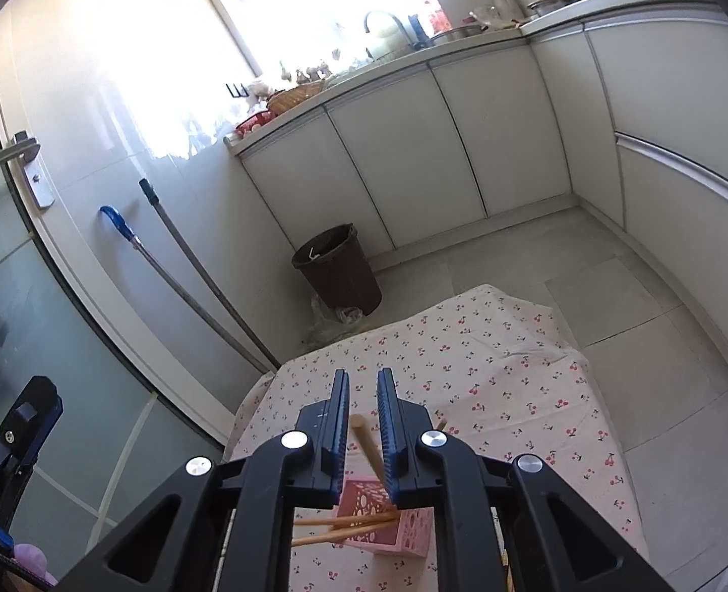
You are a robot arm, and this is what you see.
Relative to the camera, the spot at pixel <241, 199> is deeper than the spot at pixel <479, 444> by 29 in.
